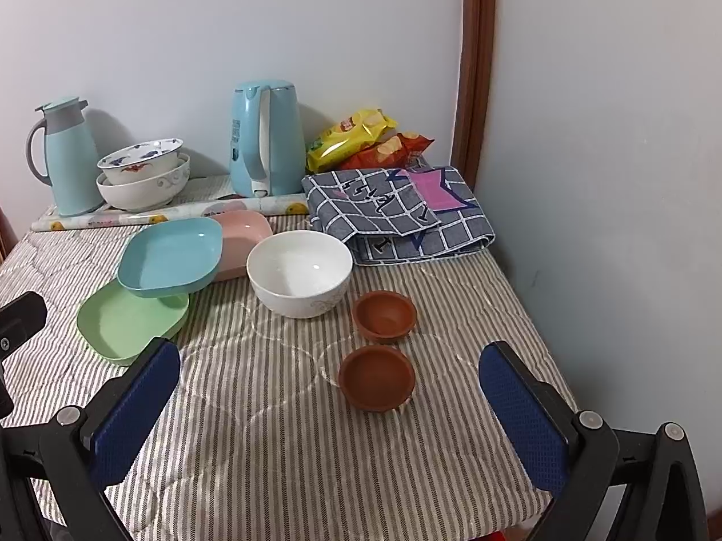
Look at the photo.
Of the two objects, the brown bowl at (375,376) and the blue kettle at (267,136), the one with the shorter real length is the brown bowl.
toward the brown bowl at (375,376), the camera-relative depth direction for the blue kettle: closer
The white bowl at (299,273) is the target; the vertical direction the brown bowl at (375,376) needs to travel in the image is up.
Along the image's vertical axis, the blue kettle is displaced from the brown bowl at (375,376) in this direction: up.
